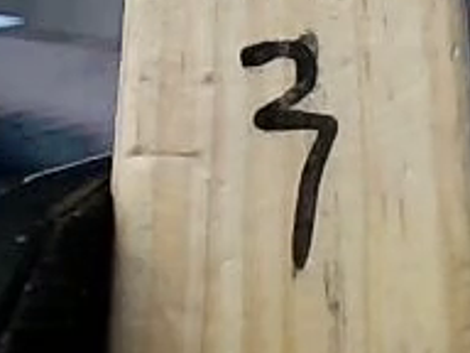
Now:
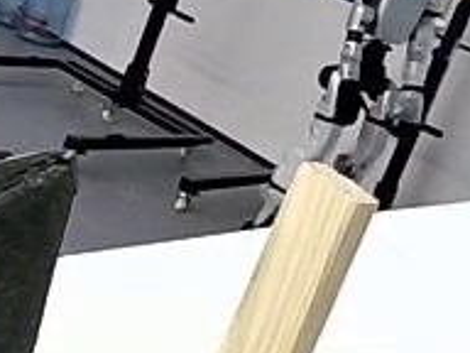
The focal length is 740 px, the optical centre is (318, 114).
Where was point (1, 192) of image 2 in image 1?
on the gripper
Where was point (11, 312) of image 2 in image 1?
on the gripper
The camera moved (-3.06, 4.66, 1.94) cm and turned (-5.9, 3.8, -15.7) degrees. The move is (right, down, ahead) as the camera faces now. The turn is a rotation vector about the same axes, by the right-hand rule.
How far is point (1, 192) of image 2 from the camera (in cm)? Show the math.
Match in image 1: it moves with the camera, so can't triangulate
Estimated depth ≈ 7.9 cm
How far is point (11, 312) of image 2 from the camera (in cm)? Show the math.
Match in image 1: it moves with the camera, so can't triangulate
Estimated depth ≈ 8.1 cm
